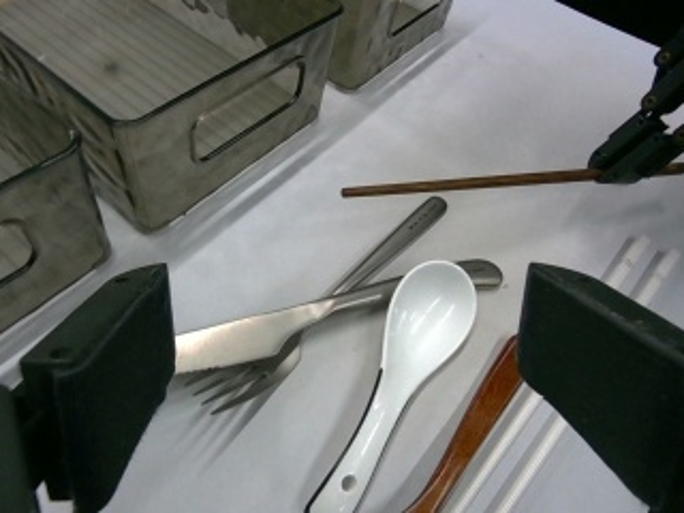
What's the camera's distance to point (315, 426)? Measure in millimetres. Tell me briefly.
Seen from the camera, point (315, 426) lies at a depth of 205 mm.
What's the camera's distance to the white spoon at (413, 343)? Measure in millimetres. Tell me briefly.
Seen from the camera, the white spoon at (413, 343) lies at a depth of 225 mm.
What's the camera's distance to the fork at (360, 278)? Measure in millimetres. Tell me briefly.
Seen from the camera, the fork at (360, 278) lies at a depth of 249 mm.
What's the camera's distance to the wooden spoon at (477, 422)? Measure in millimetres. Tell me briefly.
Seen from the camera, the wooden spoon at (477, 422) lies at a depth of 213 mm.
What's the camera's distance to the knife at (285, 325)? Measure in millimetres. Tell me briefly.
Seen from the camera, the knife at (285, 325) lies at a depth of 214 mm.
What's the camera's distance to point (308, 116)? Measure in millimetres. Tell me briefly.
Seen from the camera, point (308, 116) lies at a depth of 304 mm.
